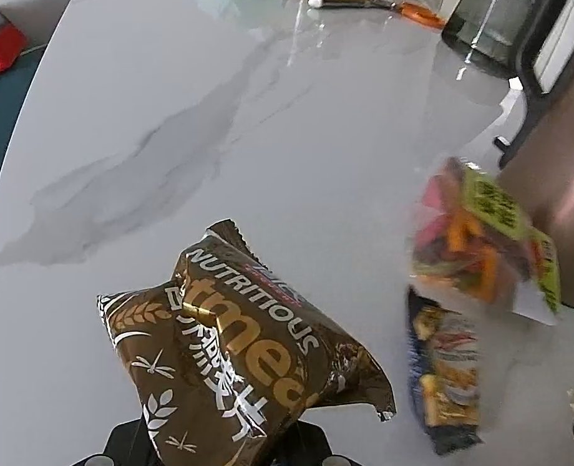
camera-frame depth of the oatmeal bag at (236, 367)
8.0 cm
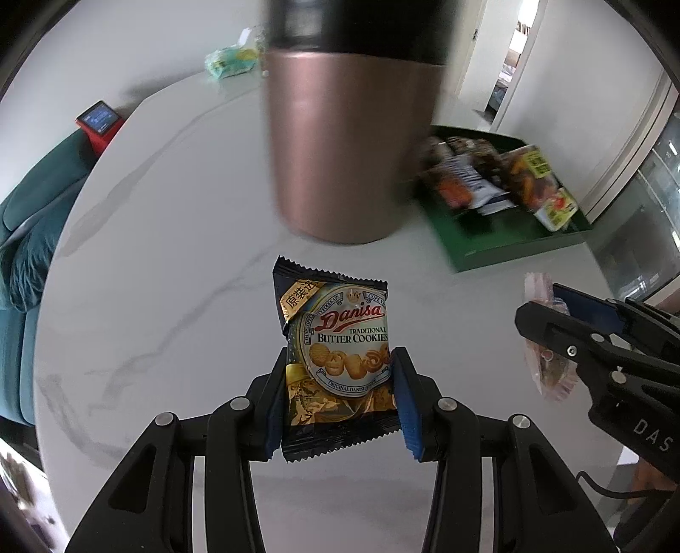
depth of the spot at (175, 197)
25.7 cm
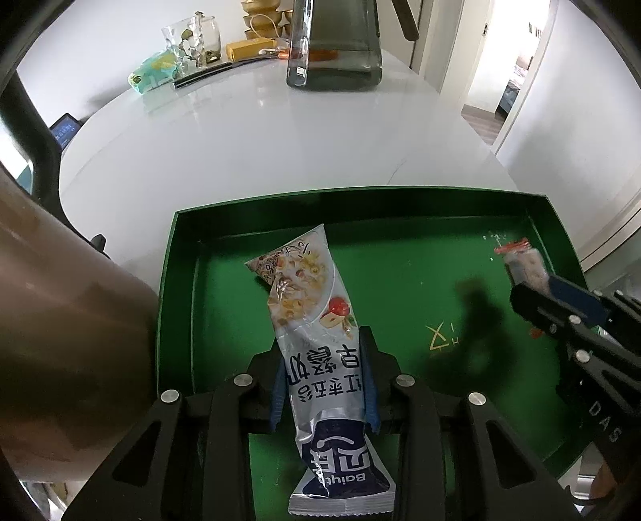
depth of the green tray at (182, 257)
13.2 cm
